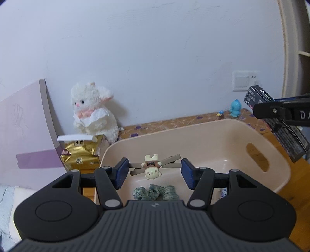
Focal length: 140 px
between the gold packet at [81, 155] and the green checked scrunchie at [156, 193] which is further from camera
Tell me briefly.
The gold packet.
Is the white plush lamb at [92, 112] less than 7 inches away from where the picture was taken? True or false?
false
I need the actual distance from the white plush lamb at [92, 112] to the bear hair clip at [153, 169], not the on-screen one. [inches] Tell me briefly.
The distance is about 14.2 inches.
What depth does the camera see the spot at pixel [77, 165] at? [inches] Tell me briefly.
It's 14.7 inches away.
Please tell me the depth of the bear hair clip at [153, 169] as seen from the camera. [inches] Tell me briefly.
Somewhere near 5.6 inches.
Please report the distance between the lens and the spot at pixel [101, 87]. [inches] Tell me briefly.
Somewhere near 17.4 inches.
What is the distance between the camera and the spot at pixel [108, 190]? [inches] Tell me briefly.
Approximately 2.8 inches.
Tell me the distance from the viewpoint to the spot at pixel [149, 162]. [inches] Tell me briefly.
I'd say 5.6 inches.
